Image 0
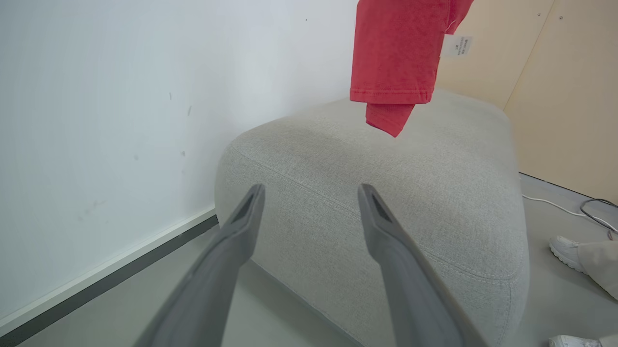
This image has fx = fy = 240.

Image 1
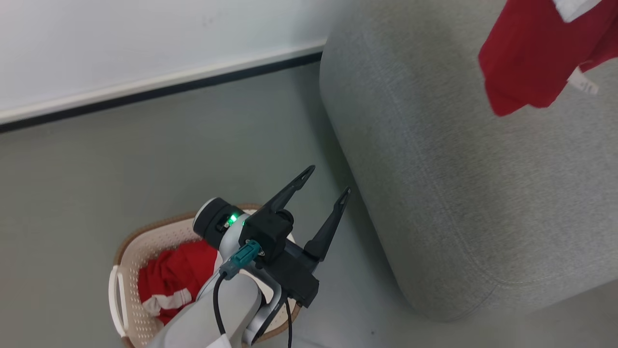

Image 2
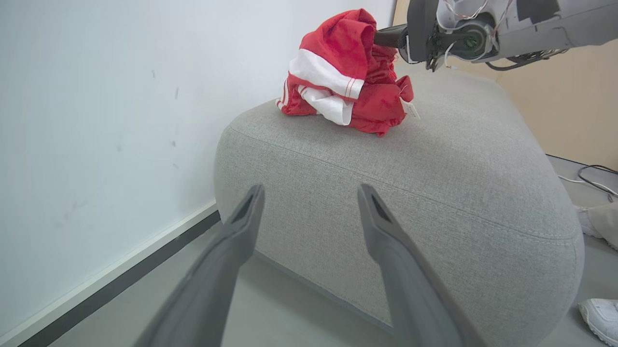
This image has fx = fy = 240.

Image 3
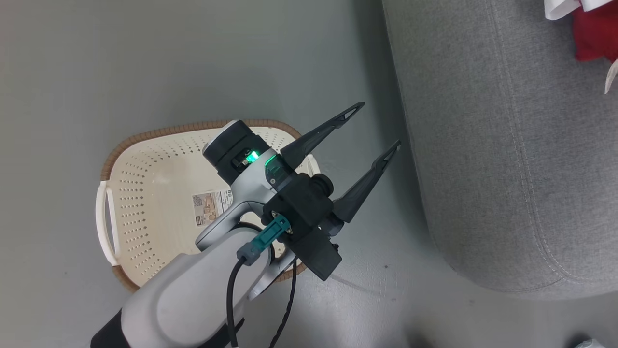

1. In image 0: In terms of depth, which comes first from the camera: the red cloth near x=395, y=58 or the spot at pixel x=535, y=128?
The red cloth near x=395, y=58
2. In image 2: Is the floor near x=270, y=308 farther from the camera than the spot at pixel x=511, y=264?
Yep
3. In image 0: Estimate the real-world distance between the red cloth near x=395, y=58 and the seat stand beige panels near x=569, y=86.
Approximately 1436 mm
